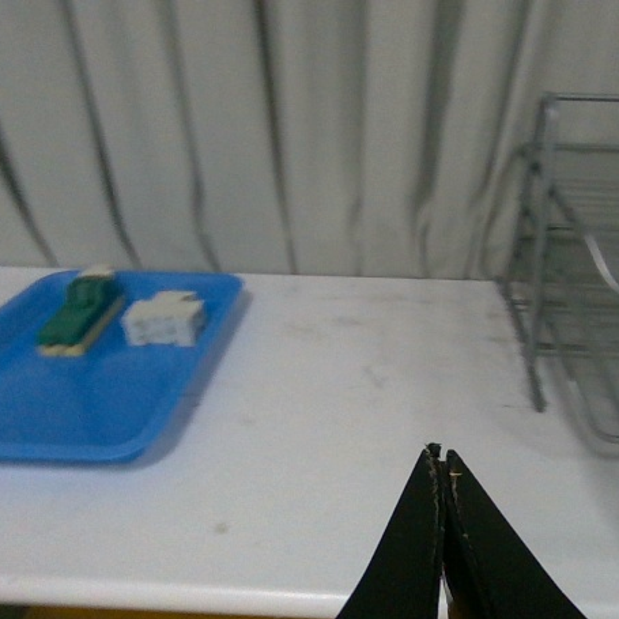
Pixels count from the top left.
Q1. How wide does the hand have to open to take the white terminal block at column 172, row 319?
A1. 86 mm.

